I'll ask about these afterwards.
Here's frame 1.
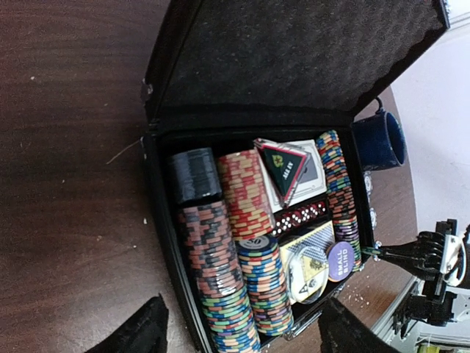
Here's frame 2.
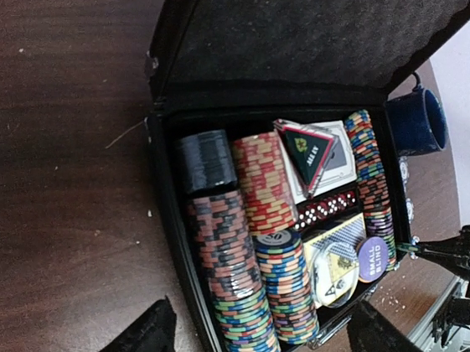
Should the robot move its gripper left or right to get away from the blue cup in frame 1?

left

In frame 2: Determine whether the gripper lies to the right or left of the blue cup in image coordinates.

left

